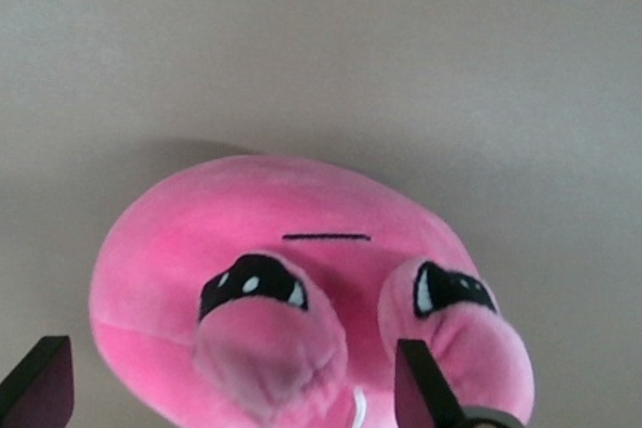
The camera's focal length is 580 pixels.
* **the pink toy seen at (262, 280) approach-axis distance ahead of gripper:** 3.4 cm.
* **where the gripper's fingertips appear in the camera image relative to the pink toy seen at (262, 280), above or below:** Below.
